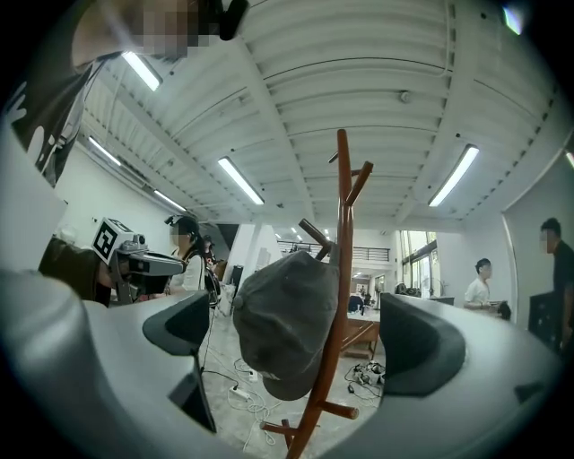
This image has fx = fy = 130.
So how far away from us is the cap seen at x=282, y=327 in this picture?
It's 14.1 cm away.

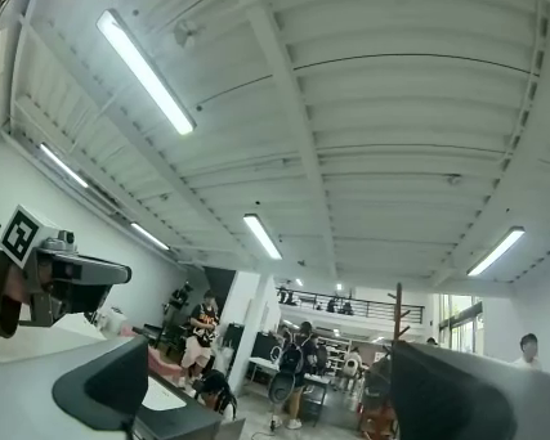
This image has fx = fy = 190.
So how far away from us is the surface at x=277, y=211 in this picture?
It's 279.0 cm away.

